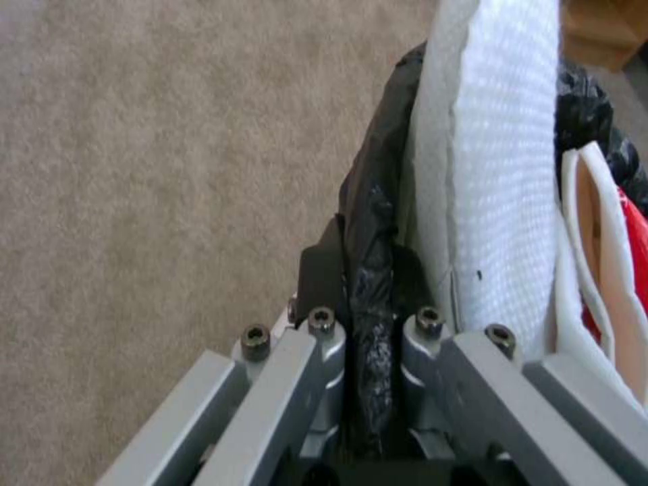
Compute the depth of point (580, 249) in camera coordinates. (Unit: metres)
0.129

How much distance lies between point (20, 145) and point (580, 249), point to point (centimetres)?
52.8

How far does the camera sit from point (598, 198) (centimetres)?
12.6

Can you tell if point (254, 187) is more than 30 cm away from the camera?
yes

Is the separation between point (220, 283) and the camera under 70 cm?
yes

